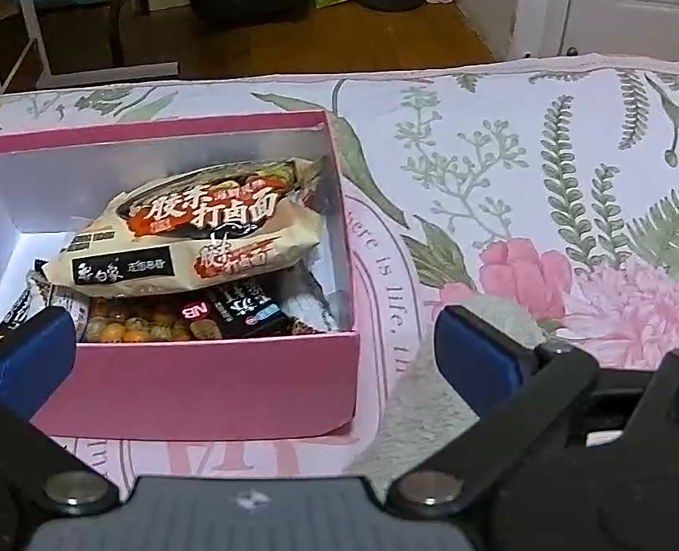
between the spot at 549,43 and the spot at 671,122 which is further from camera The spot at 549,43.
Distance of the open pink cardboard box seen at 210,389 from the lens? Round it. 13 inches.
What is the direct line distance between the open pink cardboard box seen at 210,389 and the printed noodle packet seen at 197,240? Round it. 3 inches.
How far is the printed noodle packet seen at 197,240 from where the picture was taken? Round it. 14 inches.
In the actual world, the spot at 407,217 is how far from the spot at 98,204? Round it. 10 inches.
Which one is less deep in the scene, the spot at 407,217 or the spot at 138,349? The spot at 138,349.
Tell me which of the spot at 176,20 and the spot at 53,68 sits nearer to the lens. The spot at 53,68.
